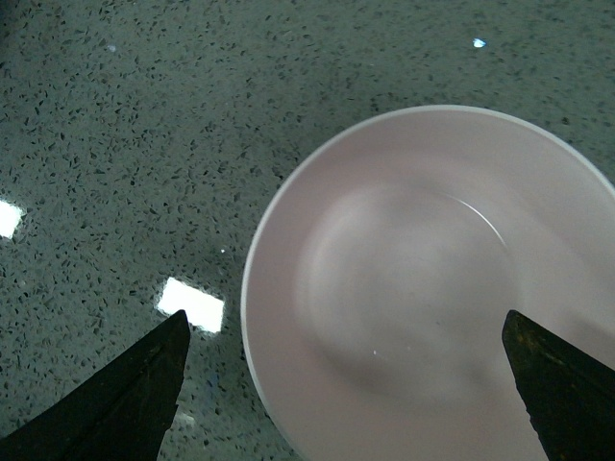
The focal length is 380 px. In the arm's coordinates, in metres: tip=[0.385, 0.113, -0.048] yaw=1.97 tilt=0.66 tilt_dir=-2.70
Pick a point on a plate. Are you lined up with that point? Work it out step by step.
Plate: at (434, 220)
Going straight down, the gripper lands at: (331, 310)
Gap right in the picture ≈ 0.040 m
Gap up in the picture ≈ 0.036 m
Picture right, in the arm's axes = (cos(yaw), sin(yaw)) = (cos(1.97), sin(1.97)) = (-0.389, 0.921)
Picture up, in the arm's axes = (-sin(yaw), cos(yaw)) = (-0.921, -0.389)
Move = gap right · picture right + gap up · picture up = 0.040 · (-0.389, 0.921) + 0.036 · (-0.921, -0.389) = (-0.049, 0.023) m
Goal = tip + move = (0.385, 0.113) + (-0.049, 0.023) = (0.336, 0.136) m
Distance to move = √((-0.049)² + 0.023²) = 0.054 m
Lined up (within 0.02 m)? 0.054 ≥ 0.02, so no
